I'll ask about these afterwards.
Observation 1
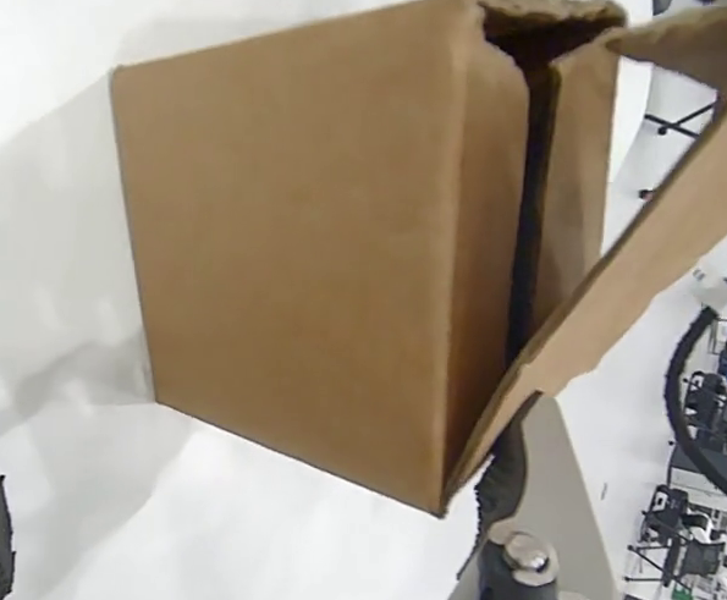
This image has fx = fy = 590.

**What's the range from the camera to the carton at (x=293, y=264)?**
approximately 10.7cm

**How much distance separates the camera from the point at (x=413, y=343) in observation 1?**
approximately 10.0cm

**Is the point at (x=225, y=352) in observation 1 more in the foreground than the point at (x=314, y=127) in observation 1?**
no

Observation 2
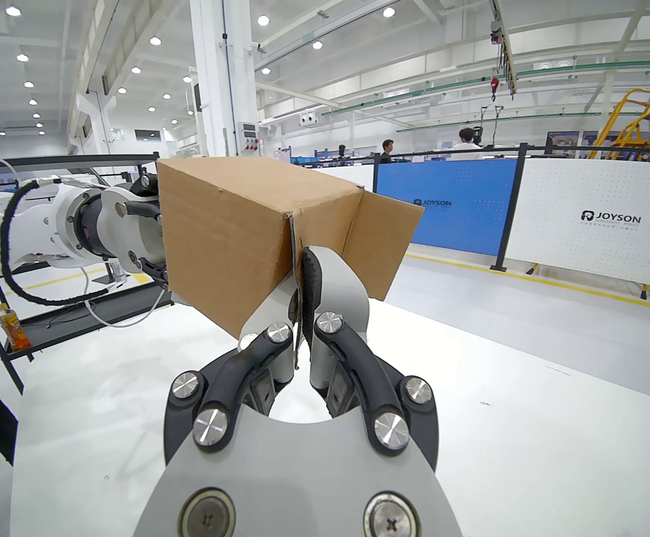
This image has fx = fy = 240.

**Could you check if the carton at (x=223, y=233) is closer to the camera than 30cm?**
yes

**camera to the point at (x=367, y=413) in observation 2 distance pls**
approximately 6.3cm

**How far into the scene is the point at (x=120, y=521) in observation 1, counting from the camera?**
approximately 13.4cm

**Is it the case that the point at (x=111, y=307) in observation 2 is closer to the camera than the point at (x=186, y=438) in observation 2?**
no

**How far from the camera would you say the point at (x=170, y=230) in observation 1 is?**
approximately 12.2cm

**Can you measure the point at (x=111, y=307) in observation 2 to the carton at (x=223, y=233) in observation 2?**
approximately 137.5cm

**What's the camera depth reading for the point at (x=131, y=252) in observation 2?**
approximately 21.1cm

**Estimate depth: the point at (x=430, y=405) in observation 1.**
approximately 10.2cm

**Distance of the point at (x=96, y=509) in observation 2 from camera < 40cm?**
yes

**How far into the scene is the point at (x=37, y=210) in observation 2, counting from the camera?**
approximately 23.2cm

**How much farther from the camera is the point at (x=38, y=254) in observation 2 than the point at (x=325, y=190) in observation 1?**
15.4cm

